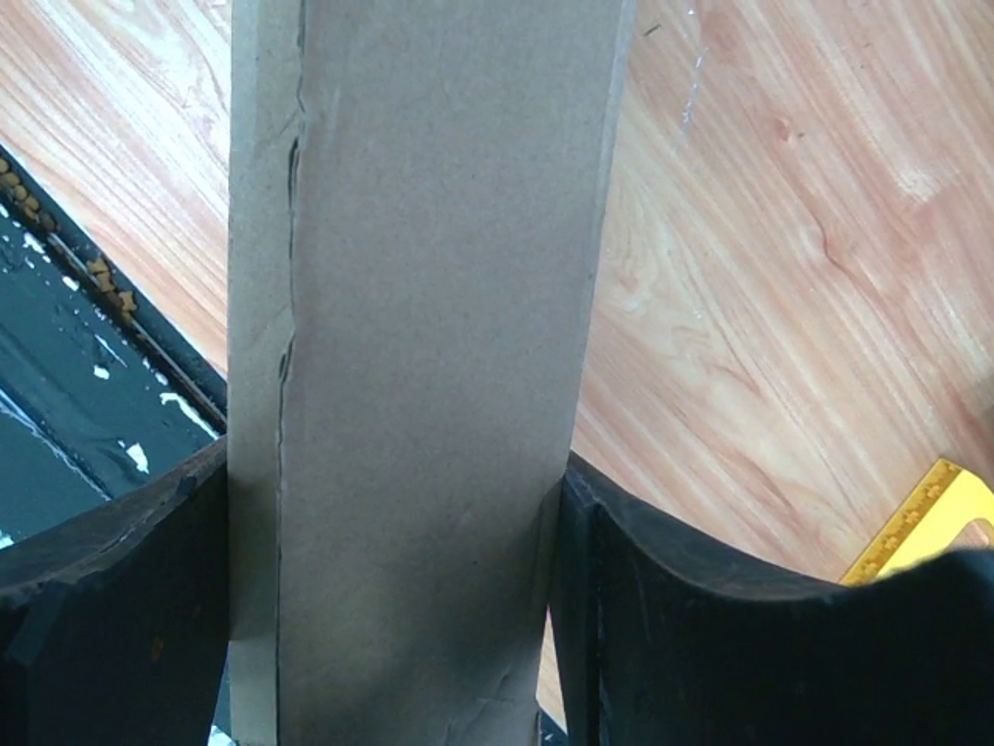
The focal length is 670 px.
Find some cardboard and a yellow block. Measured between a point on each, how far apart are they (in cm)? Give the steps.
Cardboard: at (424, 112), depth ≈ 10.2 cm
Yellow block: at (951, 513), depth ≈ 31.3 cm
Offset in the image plane ≈ 27.3 cm
Depth offset = 31.3 − 10.2 = 21.1 cm
Total distance = √(offset in the image plane² + depth offset²) = √(27.3² + 21.1²) = 34.5 cm
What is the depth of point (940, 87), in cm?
28.0
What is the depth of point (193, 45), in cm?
27.6
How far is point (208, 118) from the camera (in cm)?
28.3
